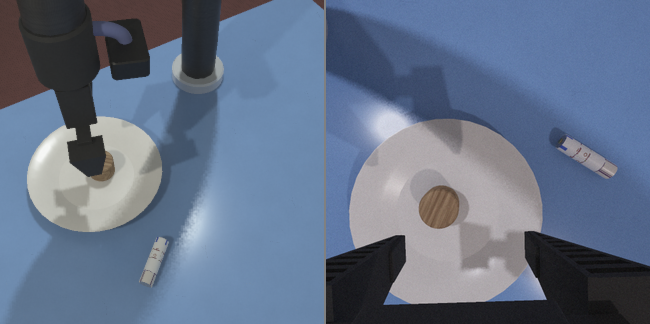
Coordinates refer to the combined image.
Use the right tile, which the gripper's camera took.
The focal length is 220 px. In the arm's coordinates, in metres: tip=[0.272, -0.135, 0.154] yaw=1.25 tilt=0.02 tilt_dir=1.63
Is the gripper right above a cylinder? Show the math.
Cylinder: at (439, 207)
Where the gripper would land: (464, 208)
Gap right in the image ≈ -0.024 m
Gap up in the image ≈ 0.009 m
Image right, in the arm's axes = (cos(yaw), sin(yaw)) = (cos(1.25), sin(1.25)) = (0.315, 0.949)
Image up, in the arm's axes = (-sin(yaw), cos(yaw)) = (-0.949, 0.315)
Move = gap right · image right + gap up · image up = -0.024 · (0.315, 0.949) + 0.009 · (-0.949, 0.315) = (-0.016, -0.020) m
Goal = tip + move = (0.272, -0.135) + (-0.016, -0.020) = (0.256, -0.155) m
Length of the move = √((-0.016)² + (-0.020)²) = 0.026 m
Lined up (within 0.02 m)? 0.026 ≥ 0.02, so no
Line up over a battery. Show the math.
Battery: at (586, 156)
Where the gripper would land: (464, 208)
Gap right in the image ≈ 0.131 m
Gap up in the image ≈ 0.053 m
Image right, in the arm's axes = (cos(yaw), sin(yaw)) = (cos(1.25), sin(1.25)) = (0.315, 0.949)
Image up, in the arm's axes = (-sin(yaw), cos(yaw)) = (-0.949, 0.315)
Move = gap right · image right + gap up · image up = 0.131 · (0.315, 0.949) + 0.053 · (-0.949, 0.315) = (-0.009, 0.141) m
Goal = tip + move = (0.272, -0.135) + (-0.009, 0.141) = (0.263, 0.006) m
Length of the move = √((-0.009)² + 0.141²) = 0.141 m
Lined up before moving (within 0.02 m)? 0.141 ≥ 0.02, so no
